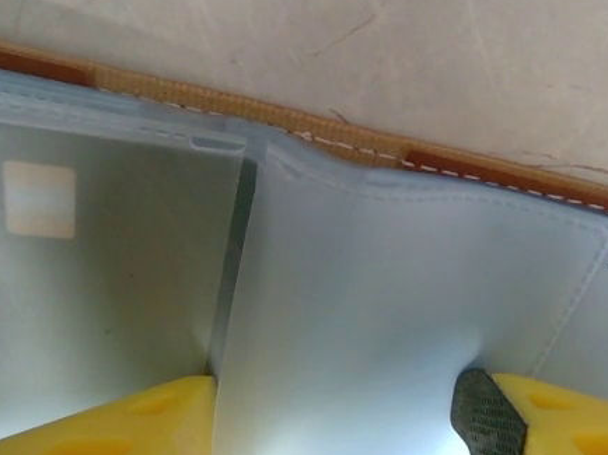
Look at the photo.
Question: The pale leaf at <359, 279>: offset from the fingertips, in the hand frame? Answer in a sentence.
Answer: The move that takes the tool tip to the pale leaf at <359, 279>, in its own frame, is 1 mm right, 28 mm up and 4 mm back.

